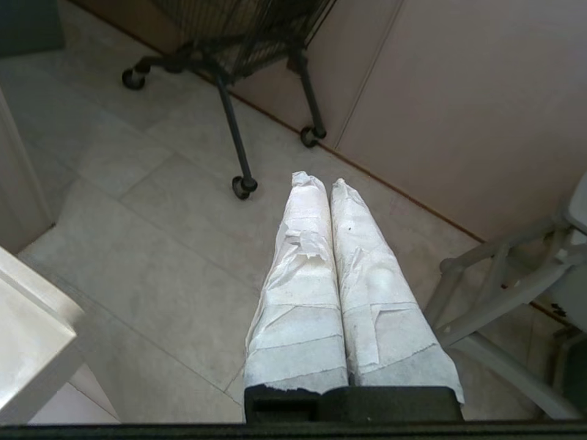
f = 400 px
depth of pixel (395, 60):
146.4 cm
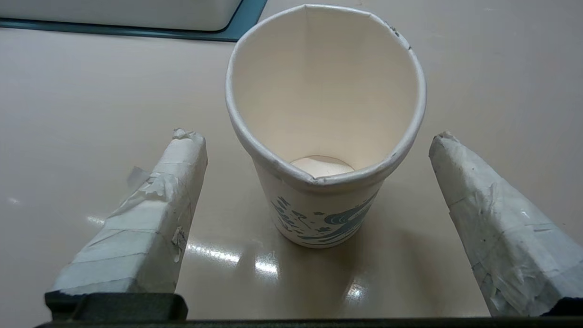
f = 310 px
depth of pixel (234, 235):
16.8 cm
